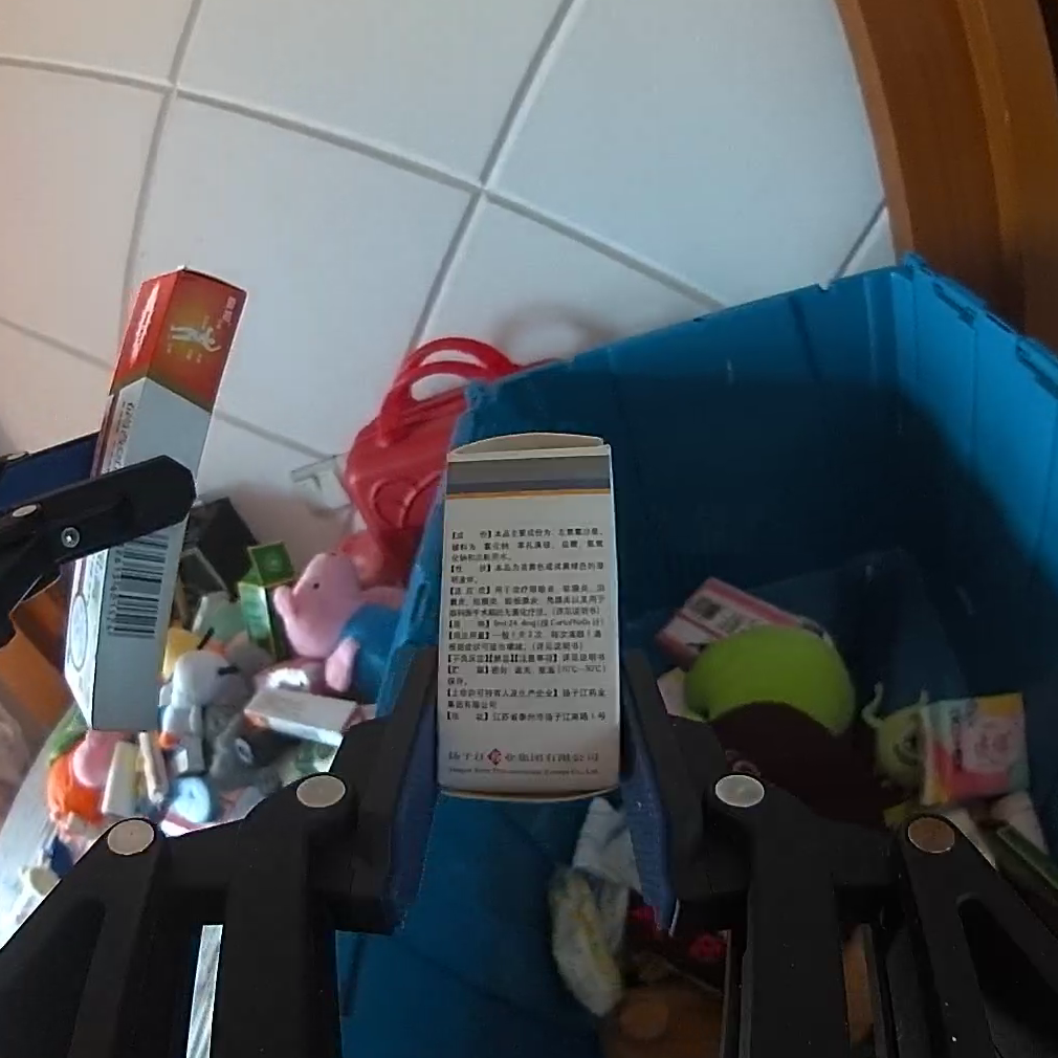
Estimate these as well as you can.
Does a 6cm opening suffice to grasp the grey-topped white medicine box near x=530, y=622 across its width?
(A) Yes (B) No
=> (A) Yes
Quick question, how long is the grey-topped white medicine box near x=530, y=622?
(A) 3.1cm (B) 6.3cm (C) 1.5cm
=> (B) 6.3cm
